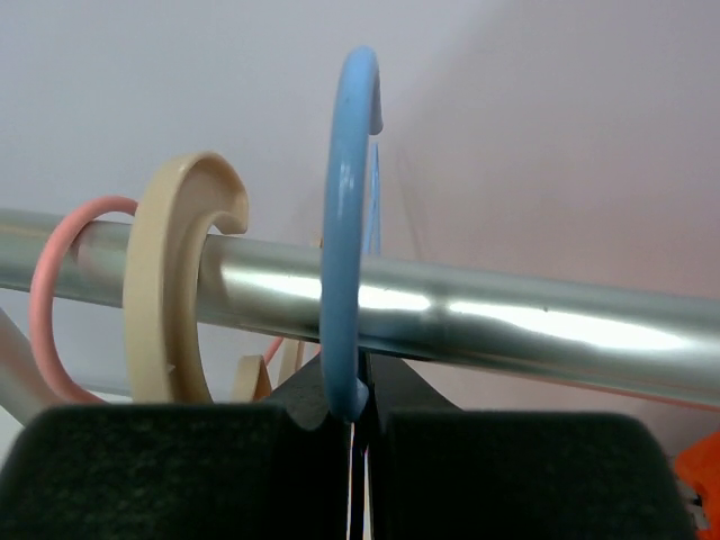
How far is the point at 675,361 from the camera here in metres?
0.076

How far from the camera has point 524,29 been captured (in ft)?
0.943

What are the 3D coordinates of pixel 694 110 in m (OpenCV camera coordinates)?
(0.229, -0.113, 0.302)

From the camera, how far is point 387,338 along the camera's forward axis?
0.083 meters

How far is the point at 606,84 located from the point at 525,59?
59mm

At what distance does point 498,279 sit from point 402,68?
27.6 centimetres

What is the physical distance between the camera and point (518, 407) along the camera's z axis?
1.840ft

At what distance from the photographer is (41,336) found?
9.0 centimetres

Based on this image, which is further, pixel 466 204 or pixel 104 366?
pixel 104 366

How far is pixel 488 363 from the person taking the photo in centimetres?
8.3

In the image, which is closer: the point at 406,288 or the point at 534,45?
the point at 406,288

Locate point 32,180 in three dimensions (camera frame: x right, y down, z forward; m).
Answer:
(-0.344, -0.095, 0.448)

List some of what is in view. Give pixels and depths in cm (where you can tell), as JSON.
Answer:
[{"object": "beige hanger", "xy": [169, 280]}, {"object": "pink hanger", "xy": [42, 304]}, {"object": "blue hanger", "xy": [343, 226]}, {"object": "metal rail", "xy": [506, 321], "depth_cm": 7.9}]

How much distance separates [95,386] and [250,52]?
2.118 feet

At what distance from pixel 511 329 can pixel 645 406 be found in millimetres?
559

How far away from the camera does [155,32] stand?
1.076ft

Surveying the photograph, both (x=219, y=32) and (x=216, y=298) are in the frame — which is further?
(x=219, y=32)

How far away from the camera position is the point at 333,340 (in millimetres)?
69
